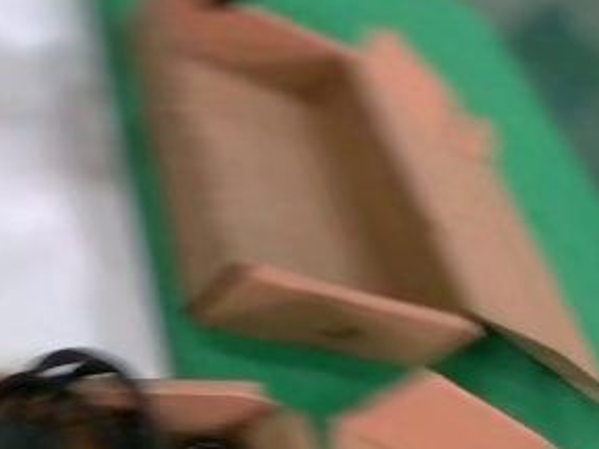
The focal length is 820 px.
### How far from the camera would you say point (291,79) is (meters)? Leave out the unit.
0.632

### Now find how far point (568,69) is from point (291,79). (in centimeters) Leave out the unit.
333.3

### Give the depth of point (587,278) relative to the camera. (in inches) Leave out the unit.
29.6

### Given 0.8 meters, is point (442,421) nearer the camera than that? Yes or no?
yes

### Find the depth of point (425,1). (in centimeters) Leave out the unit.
96.6

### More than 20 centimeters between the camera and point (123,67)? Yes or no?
yes

